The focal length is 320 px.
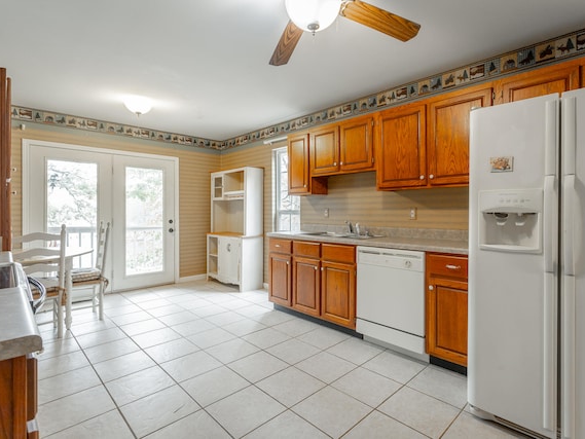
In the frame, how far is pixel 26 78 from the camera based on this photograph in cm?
330

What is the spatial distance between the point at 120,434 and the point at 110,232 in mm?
3604

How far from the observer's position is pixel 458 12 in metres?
2.13

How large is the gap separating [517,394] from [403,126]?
2.21 meters

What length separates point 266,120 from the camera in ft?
15.6

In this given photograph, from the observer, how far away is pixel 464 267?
2333 mm

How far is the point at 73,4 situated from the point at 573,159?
121 inches

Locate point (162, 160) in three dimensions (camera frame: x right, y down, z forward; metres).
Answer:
(-2.08, -0.95, 5.31)

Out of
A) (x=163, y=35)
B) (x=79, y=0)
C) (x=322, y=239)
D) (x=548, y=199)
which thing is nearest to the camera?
(x=548, y=199)

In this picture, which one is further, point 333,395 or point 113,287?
point 113,287

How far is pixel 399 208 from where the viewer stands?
3.40 metres

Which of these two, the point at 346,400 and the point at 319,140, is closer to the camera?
the point at 346,400

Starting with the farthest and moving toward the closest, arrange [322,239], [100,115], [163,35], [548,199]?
[100,115] → [322,239] → [163,35] → [548,199]

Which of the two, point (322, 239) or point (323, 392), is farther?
point (322, 239)

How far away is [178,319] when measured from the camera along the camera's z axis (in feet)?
12.2

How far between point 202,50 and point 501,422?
3.35 meters

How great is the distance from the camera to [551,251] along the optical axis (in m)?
1.65

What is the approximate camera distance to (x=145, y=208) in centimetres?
520

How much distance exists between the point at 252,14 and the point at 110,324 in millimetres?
3333

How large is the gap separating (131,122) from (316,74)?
3172mm

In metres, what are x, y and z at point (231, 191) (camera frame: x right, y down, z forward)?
(-1.03, -0.47, 5.56)

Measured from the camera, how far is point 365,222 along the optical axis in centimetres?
375

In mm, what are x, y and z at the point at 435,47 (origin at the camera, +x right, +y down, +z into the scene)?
(1156, -1386, 2583)
